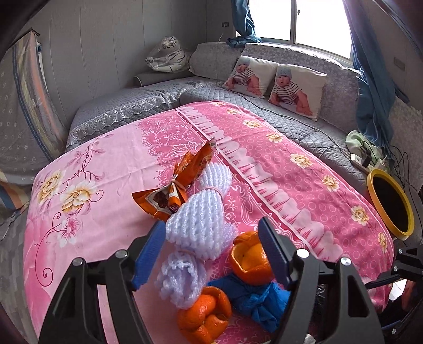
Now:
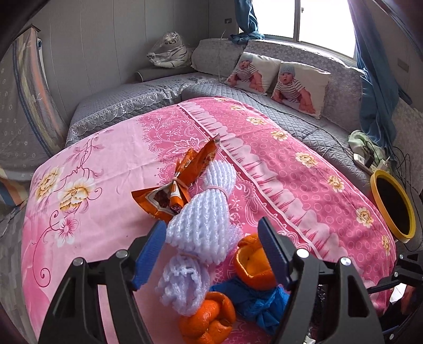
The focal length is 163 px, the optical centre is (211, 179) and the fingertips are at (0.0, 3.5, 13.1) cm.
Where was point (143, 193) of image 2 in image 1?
[143, 194]
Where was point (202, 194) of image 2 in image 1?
[198, 194]
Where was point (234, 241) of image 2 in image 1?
[229, 239]
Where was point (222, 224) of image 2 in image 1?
[216, 221]
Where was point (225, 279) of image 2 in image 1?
[221, 275]
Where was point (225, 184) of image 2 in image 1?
[220, 184]
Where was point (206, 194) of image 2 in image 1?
[201, 194]
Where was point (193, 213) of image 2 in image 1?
[190, 211]
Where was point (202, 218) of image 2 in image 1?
[197, 216]
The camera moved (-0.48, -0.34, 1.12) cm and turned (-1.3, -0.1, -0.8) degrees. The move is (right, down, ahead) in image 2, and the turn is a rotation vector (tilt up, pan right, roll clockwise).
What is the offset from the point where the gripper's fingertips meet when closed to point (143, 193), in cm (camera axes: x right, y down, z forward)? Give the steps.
Same point in image 1: (143, 194)
Lens distortion: small
Corrected for the turn = (143, 194) rotated by (1.3, 0.1, 0.8) degrees = (143, 189)
Disparity in y = 189 - 193 = -4 px, too small to triangulate
Depth by eye ≈ 20.4 cm
Right of the camera ≈ -9.2 cm
Down from the camera ≈ 1.8 cm
From the fingertips = (right, down, depth) - fingertips = (-9.2, 1.8, 20.4) - (0.0, 3.5, 13.1) = (-9.2, -1.7, 7.3) cm
Would closing now pinch that exact spot? no
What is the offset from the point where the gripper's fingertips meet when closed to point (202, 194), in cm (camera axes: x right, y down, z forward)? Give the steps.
Same point in image 1: (198, 194)
Lens distortion: small
Corrected for the turn = (198, 194) rotated by (1.3, 0.1, 0.8) degrees = (198, 190)
Disparity in x = 198 - 202 = -4 px, too small to triangulate
Depth by eye ≈ 16.8 cm
Right of the camera = (x - centre x) × depth / focal length = (202 - 211) × 16.8 / 163 = -0.9 cm
Down from the camera = (y - centre y) × depth / focal length = (194 - 179) × 16.8 / 163 = 1.5 cm
From the fingertips = (right, down, depth) - fingertips = (-0.9, 1.5, 16.8) - (0.0, 3.5, 13.1) = (-0.9, -2.0, 3.7) cm
Would closing now pinch that exact spot? no
